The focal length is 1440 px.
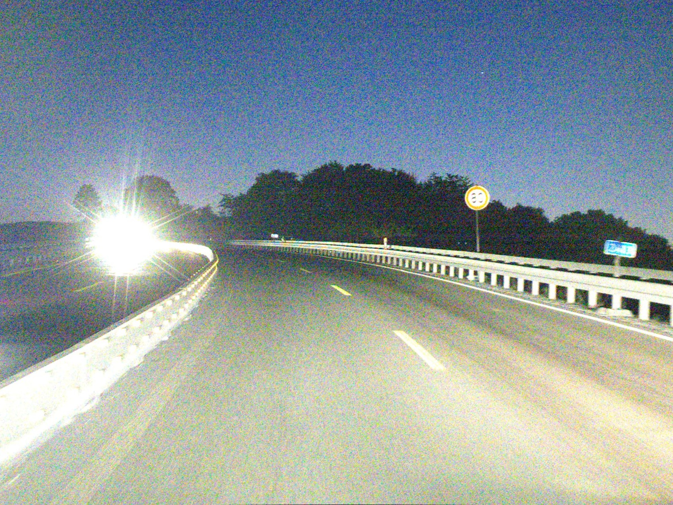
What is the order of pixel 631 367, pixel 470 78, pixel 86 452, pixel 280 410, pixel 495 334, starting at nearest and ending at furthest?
pixel 86 452 → pixel 280 410 → pixel 631 367 → pixel 495 334 → pixel 470 78

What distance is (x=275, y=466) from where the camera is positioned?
9206 millimetres

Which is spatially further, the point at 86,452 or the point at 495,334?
the point at 495,334

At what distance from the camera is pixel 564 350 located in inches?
717

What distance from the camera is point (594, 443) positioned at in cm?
1044

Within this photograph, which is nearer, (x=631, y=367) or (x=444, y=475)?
(x=444, y=475)

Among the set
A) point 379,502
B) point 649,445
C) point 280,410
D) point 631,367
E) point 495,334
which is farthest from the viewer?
point 495,334

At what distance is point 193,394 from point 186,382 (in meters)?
0.90

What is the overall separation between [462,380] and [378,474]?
567 centimetres

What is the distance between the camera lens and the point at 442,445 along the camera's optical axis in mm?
10246

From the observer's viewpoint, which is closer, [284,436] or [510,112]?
[284,436]

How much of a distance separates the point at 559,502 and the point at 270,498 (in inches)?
63.9

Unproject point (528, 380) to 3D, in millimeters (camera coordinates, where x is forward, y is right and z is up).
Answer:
(14568, 1942, -1286)

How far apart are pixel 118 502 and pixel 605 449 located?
3.74 m

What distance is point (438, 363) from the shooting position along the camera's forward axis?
16.4 meters

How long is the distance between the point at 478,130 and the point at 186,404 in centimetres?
3347

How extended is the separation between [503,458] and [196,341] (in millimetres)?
9942

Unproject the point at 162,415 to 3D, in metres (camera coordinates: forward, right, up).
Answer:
(11.62, -1.40, -1.31)

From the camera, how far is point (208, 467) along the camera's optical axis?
9.23 meters

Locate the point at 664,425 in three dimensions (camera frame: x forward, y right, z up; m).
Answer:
(11.29, 2.57, -1.35)

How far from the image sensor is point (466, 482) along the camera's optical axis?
8768 mm

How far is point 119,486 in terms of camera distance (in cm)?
849

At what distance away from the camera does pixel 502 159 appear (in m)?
45.0
